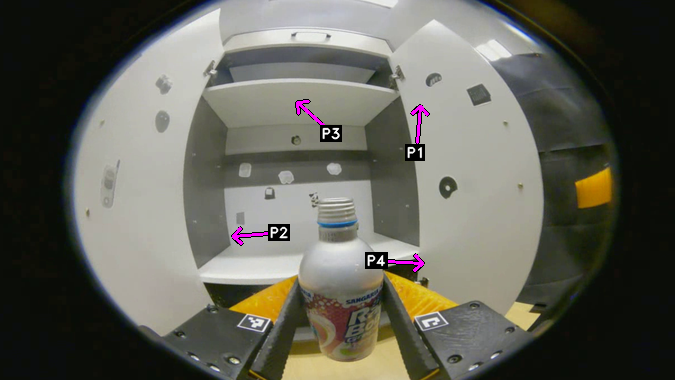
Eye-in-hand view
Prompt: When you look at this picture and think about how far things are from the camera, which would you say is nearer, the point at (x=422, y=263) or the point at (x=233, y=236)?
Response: The point at (x=422, y=263)

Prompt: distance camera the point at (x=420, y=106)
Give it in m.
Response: 0.307 m

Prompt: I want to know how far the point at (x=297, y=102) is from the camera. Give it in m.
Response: 0.415 m

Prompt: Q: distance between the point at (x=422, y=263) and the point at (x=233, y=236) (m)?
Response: 0.531 m

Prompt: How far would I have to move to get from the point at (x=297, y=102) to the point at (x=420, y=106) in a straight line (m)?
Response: 0.306 m

